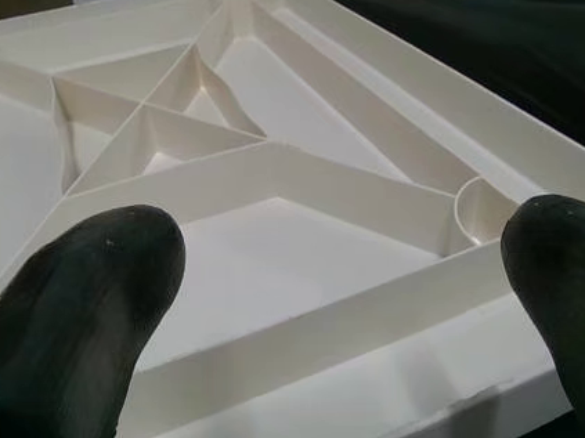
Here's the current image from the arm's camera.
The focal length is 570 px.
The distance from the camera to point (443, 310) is 18.6 cm.
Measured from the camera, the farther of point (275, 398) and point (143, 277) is point (275, 398).
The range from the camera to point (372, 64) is 36.2 cm.
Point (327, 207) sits 25.1 cm from the camera.
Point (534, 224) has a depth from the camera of 9.0 cm.
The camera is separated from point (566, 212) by 8.5 cm.
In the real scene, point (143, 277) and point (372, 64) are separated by 30.8 cm, point to point.
